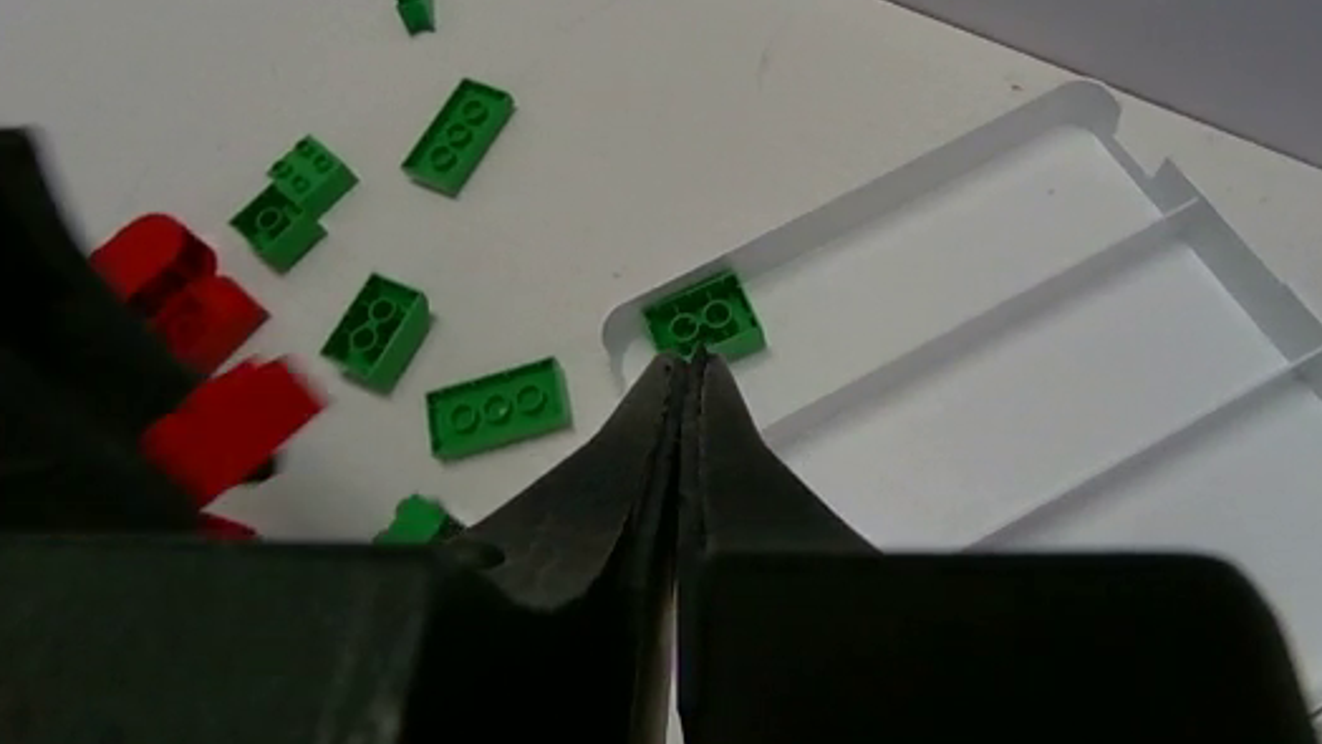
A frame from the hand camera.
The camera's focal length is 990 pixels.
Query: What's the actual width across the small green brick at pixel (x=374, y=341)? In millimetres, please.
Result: 40 millimetres
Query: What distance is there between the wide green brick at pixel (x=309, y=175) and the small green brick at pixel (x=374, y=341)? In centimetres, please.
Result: 11.4 centimetres
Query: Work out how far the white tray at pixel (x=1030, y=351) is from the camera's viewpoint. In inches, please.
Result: 17.3 inches
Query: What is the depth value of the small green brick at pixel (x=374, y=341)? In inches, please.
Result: 18.3 inches
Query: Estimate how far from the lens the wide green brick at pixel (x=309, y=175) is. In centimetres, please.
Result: 52.0 centimetres
